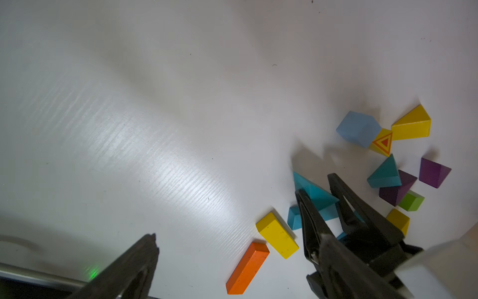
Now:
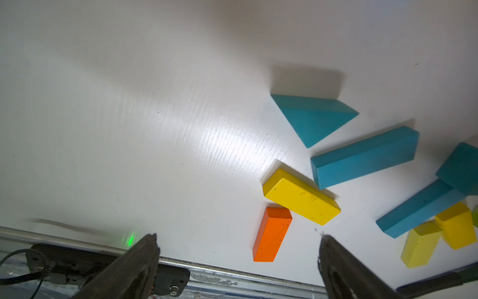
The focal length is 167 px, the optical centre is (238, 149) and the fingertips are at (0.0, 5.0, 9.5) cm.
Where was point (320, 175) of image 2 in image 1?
[294, 220]
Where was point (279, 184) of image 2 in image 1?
[271, 223]
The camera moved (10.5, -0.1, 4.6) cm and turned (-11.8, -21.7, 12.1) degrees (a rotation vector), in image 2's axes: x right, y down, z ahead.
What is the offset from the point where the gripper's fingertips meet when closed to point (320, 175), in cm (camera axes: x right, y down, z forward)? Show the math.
Match in image 1: (294, 220)
Lens distortion: small
With the camera's turn undone = (294, 220) rotated by (11.8, 21.7, -12.1) degrees = (386, 172)
Disparity in x = 386 − 320 = 66 px
Pixels from centre = 386 − 238 = 148 px
Depth = (focal length × move right − pixels from centre × move ahead) ÷ disparity = (167 × 10.5 − 148 × 4.6) ÷ 66 = (1753.5 − 680.8) ÷ 66 = 1072.7 ÷ 66 = 16.3 cm
Right of the camera = (x − centre x) × depth ÷ focal length = (320 − 238) × 16.3 ÷ 167 = 8.0 cm
Down from the camera = (y − centre y) × depth ÷ focal length = (175 − 149) × 16.3 ÷ 167 = 2.5 cm
Offset = (right, down, depth) − fingertips = (8.0, 2.5, 16.3) − (0.0, 5.0, 9.5) = (8.0, -2.5, 6.8) cm
If I closed now, would that point be between the fingertips? no
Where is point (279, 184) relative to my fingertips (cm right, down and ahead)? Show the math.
Match in image 1: (271, 223)
Lens distortion: small
With the camera's turn undone = (271, 223) rotated by (11.8, 21.7, -12.1) degrees = (354, 178)
Disparity in x = 354 − 279 = 75 px
Pixels from centre = 354 − 238 = 116 px
Depth = (focal length × move right − pixels from centre × move ahead) ÷ disparity = (167 × 10.5 − 116 × 4.6) ÷ 75 = (1753.5 − 533.6) ÷ 75 = 1219.9 ÷ 75 = 16.3 cm
Right of the camera ≈ 4.1 cm
Down from the camera ≈ 3.2 cm
Offset = (right, down, depth) − fingertips = (4.1, 3.2, 16.3) − (0.0, 5.0, 9.5) = (4.1, -1.8, 6.8) cm
If I closed now, would that point be between the fingertips? no
